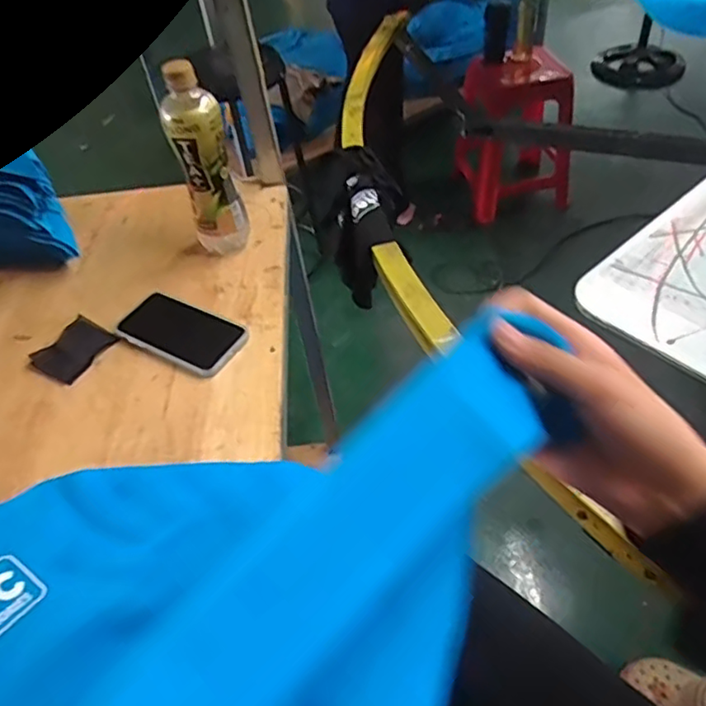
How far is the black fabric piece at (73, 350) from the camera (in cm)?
66.5
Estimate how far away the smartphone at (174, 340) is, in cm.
66.1
